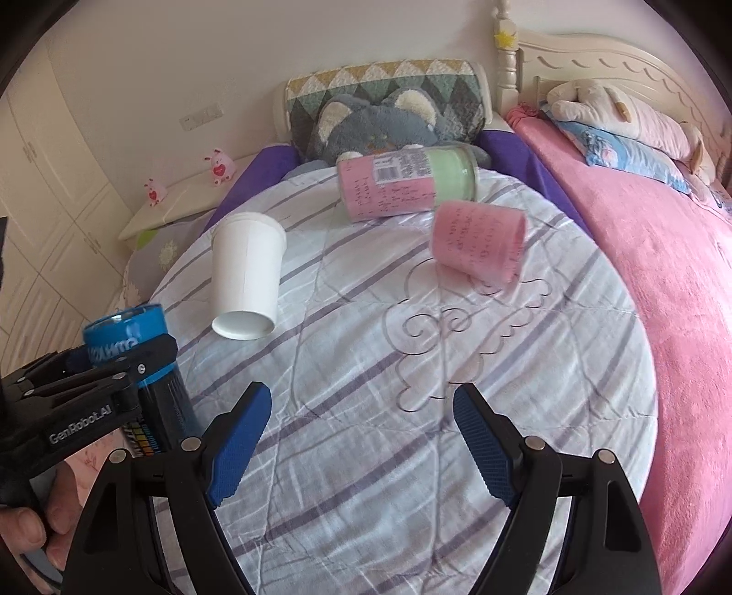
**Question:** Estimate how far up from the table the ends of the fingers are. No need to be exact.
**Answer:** 57 mm

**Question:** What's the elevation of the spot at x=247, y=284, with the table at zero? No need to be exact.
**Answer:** 47 mm

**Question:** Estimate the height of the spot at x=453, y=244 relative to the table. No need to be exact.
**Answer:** 35 mm

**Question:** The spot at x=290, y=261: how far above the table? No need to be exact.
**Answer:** 0 mm

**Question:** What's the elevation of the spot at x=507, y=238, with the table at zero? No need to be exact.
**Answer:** 51 mm

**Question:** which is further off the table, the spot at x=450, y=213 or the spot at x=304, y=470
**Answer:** The spot at x=450, y=213

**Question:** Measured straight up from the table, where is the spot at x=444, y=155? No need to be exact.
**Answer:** 61 mm

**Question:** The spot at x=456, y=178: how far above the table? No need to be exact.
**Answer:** 44 mm

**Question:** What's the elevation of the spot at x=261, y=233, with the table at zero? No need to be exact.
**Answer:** 54 mm

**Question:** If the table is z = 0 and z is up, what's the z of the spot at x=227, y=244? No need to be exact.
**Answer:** 61 mm

